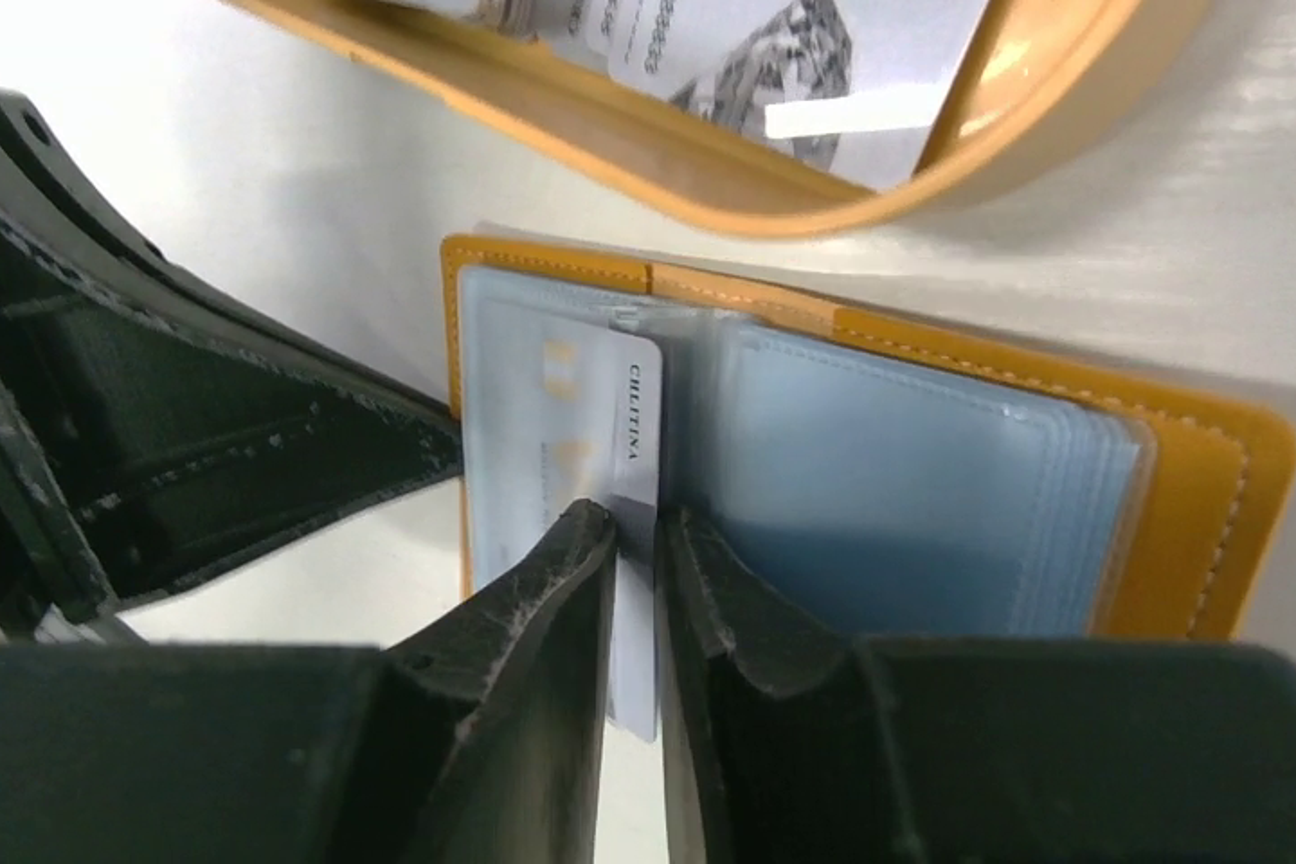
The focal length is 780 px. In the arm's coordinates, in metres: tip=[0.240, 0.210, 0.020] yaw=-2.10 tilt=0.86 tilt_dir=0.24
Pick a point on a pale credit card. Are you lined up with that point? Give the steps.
Pale credit card: pixel (632, 441)
Spot straight below the gripper: (634, 523)
Gap right in the picture ~ -0.001 m
Gap up in the picture ~ 0.017 m
Picture right, in the arm's axes = (cos(yaw), sin(yaw)) = (cos(-2.10), sin(-2.10)) = (-0.505, -0.863)
Picture up, in the arm's axes = (-sin(yaw), cos(yaw)) = (0.863, -0.505)
Move = gap right * picture right + gap up * picture up = -0.001 * (-0.505, -0.863) + 0.017 * (0.863, -0.505) = (0.015, -0.008) m
Goal = tip + move = (0.240, 0.210) + (0.015, -0.008) = (0.255, 0.202) m
Length of the move = sqrt(0.015**2 + (-0.008)**2) = 0.017 m
Lined up (within 0.02 m)? 0.017 < 0.02, so yes
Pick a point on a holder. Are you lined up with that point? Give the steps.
Holder: pixel (989, 468)
Spot straight below the gripper: (634, 523)
Gap right in the picture ~ 0.062 m
Gap up in the picture ~ 0.026 m
Picture right, in the arm's axes = (cos(yaw), sin(yaw)) = (cos(-2.10), sin(-2.10)) = (-0.505, -0.863)
Picture up, in the arm's axes = (-sin(yaw), cos(yaw)) = (0.863, -0.505)
Move = gap right * picture right + gap up * picture up = 0.062 * (-0.505, -0.863) + 0.026 * (0.863, -0.505) = (-0.009, -0.067) m
Goal = tip + move = (0.240, 0.210) + (-0.009, -0.067) = (0.231, 0.143) m
Length of the move = sqrt((-0.009)**2 + (-0.067)**2) = 0.068 m
Lined up (within 0.02 m)? 0.068 >= 0.02, so no
